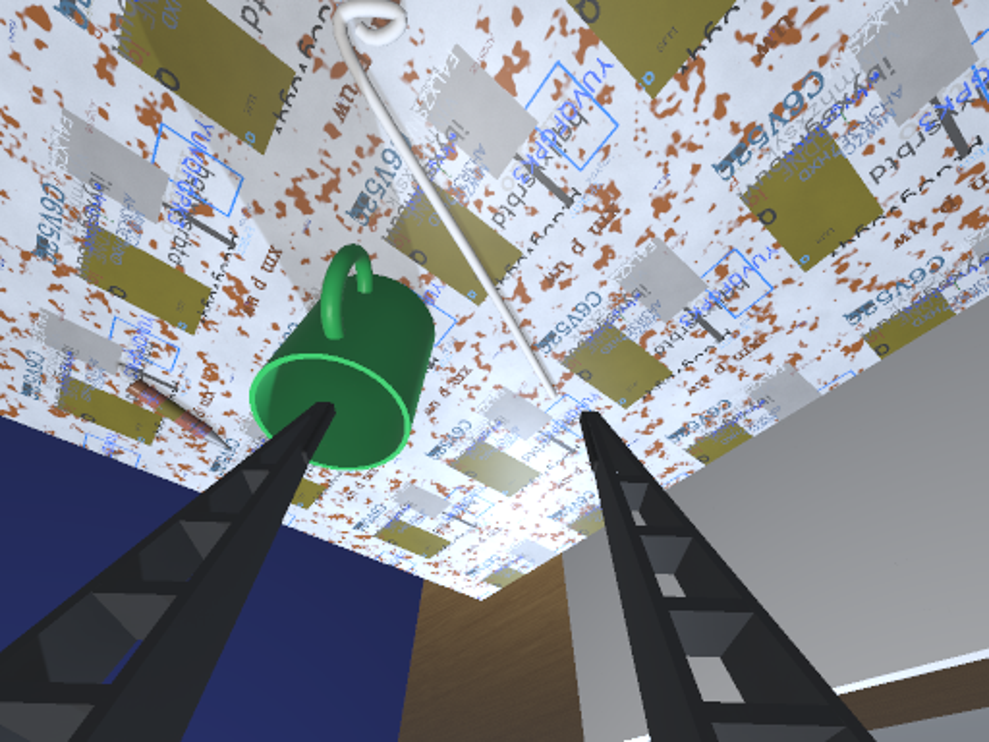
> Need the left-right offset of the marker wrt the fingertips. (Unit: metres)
Roughly 0.263 m to the left for the marker.
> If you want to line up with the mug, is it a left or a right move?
Confirmed: left.
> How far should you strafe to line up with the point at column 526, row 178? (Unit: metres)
Maybe 0.027 m to the right.
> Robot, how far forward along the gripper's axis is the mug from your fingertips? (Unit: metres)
0.097 m ahead.
